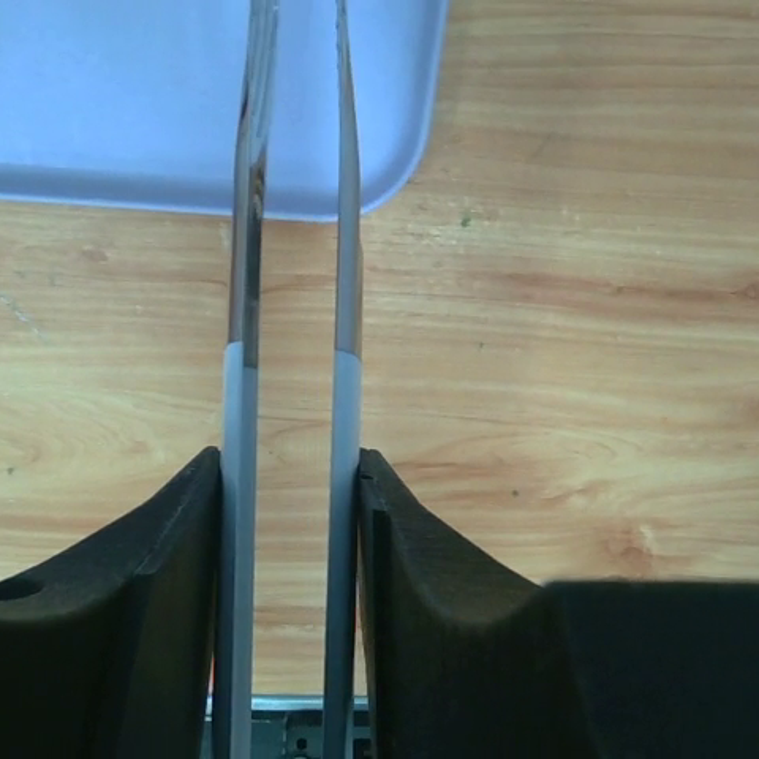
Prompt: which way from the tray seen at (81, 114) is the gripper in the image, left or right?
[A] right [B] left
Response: A

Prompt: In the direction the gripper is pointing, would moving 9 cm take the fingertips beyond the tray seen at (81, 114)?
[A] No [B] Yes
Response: A

